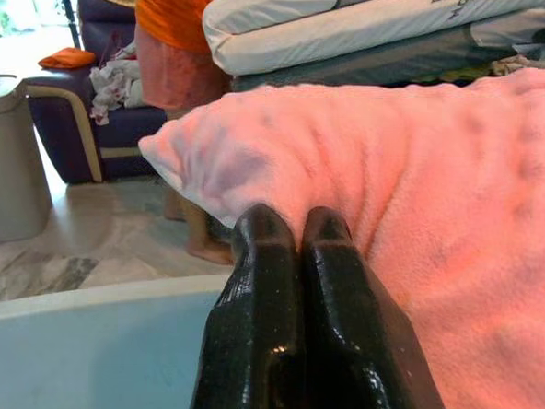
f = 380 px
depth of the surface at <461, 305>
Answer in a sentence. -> The z-distance from the camera to the surface at <461, 305> is 3.3 in.
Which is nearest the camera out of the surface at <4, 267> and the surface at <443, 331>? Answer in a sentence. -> Of the surface at <4, 267> and the surface at <443, 331>, the shallower in depth is the surface at <443, 331>.
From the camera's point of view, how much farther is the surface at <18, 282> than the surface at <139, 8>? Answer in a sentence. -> The depth offset of the surface at <18, 282> relative to the surface at <139, 8> is 10.2 in.
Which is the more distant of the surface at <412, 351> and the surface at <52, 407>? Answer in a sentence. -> Of the two, the surface at <412, 351> and the surface at <52, 407>, the farther is the surface at <52, 407>.
